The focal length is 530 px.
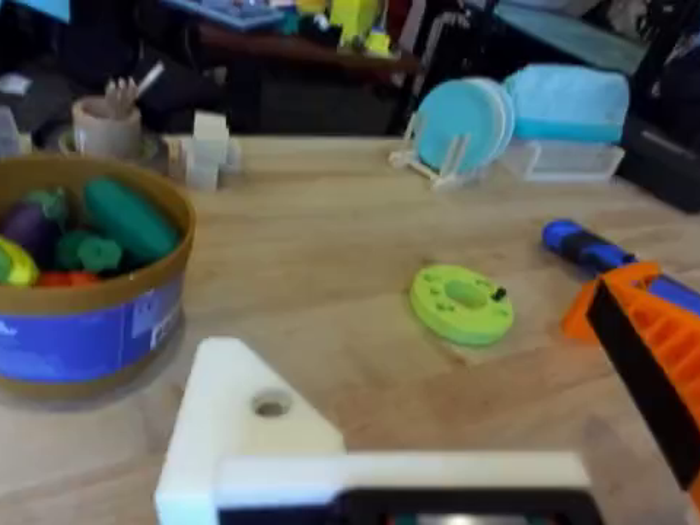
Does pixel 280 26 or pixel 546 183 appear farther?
pixel 280 26

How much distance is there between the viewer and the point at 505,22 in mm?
2331

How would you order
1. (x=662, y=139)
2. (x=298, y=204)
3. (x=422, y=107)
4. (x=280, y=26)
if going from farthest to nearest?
(x=280, y=26) → (x=662, y=139) → (x=422, y=107) → (x=298, y=204)

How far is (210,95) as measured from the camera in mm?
1705

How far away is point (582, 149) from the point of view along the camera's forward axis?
79.2 centimetres

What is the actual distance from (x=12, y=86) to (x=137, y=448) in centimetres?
260.1

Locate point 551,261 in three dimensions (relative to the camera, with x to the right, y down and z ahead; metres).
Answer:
(0.222, -0.001, 0.586)

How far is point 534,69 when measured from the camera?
73.2 centimetres

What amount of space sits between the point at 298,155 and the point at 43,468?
46.2cm

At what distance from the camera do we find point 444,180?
663mm

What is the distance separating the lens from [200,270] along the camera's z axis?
434 mm

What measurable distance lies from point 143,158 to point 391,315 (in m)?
0.290

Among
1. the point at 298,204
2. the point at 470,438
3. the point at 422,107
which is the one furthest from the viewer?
the point at 422,107

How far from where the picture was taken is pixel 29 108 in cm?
221.7

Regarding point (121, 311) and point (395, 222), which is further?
point (395, 222)

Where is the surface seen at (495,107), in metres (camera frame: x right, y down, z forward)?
(0.175, -0.187, 0.645)

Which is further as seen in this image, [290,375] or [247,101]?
[247,101]

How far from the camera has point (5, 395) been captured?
0.302 meters

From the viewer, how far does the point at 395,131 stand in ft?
10.215

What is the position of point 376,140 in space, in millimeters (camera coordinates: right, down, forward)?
(38, -173, 756)

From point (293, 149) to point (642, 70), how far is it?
1.462 meters

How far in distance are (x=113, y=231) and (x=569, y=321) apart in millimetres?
382

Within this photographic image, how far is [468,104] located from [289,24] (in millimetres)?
1174
